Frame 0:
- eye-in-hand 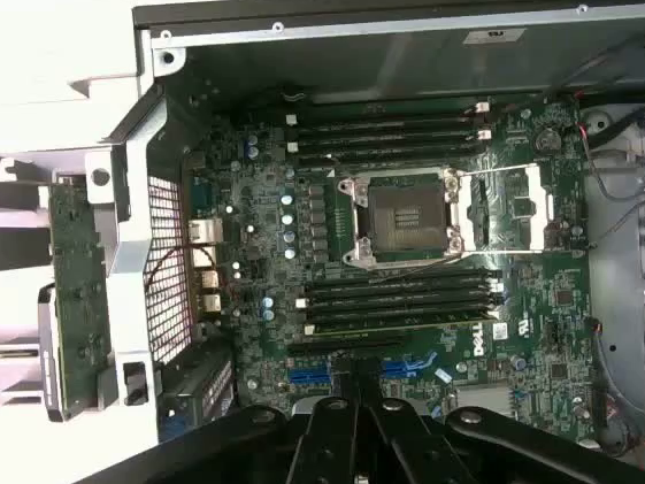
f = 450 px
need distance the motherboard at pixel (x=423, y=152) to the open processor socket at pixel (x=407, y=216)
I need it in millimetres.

51 mm

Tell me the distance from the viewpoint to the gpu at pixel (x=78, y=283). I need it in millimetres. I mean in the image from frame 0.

311 mm

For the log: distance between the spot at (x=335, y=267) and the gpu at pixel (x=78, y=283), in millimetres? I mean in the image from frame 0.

182 mm

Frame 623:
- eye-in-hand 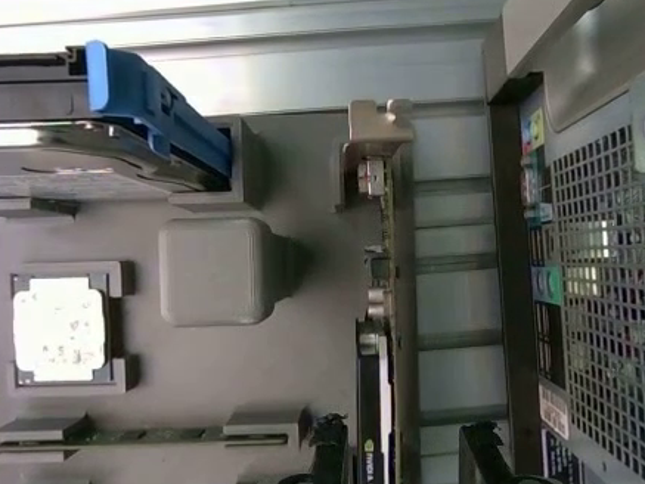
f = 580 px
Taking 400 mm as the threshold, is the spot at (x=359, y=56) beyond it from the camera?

No

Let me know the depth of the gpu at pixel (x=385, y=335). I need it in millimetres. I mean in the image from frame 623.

219 mm

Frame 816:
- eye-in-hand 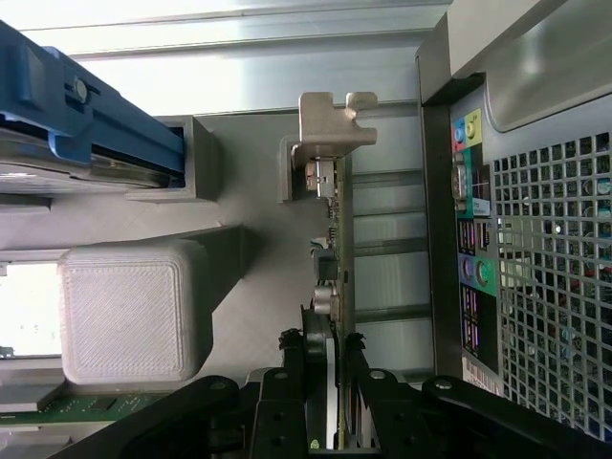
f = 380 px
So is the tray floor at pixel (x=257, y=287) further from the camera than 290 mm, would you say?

No

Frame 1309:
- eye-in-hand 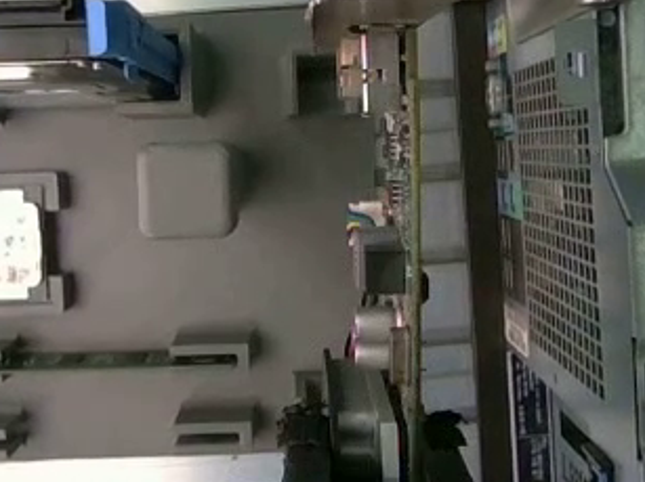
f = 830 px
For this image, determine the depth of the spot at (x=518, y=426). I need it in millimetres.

389 mm

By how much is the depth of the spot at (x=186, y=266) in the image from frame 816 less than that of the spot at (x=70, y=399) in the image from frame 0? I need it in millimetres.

225 mm

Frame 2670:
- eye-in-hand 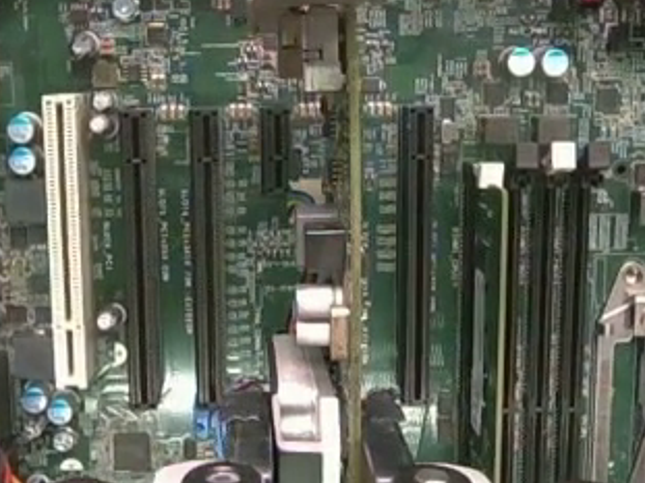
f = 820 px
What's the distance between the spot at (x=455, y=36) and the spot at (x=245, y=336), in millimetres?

109 mm

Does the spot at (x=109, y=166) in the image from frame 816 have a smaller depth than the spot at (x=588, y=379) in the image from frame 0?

Yes

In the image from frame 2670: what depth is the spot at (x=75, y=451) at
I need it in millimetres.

255 mm

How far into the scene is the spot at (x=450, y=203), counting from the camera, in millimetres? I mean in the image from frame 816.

202 mm

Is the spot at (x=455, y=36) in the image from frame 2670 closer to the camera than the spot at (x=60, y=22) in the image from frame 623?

Yes

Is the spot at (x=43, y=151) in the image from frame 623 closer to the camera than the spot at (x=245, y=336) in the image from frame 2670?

Yes

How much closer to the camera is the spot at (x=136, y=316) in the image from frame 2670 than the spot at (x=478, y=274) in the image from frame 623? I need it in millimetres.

55 mm

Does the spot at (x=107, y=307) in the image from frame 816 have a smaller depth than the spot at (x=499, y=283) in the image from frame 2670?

Yes

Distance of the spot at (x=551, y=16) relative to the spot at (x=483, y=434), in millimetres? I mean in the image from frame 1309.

204 mm

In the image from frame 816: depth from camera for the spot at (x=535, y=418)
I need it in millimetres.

86 mm

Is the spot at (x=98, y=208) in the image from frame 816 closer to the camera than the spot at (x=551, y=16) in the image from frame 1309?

Yes

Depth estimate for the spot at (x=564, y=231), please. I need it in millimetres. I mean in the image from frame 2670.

250 mm

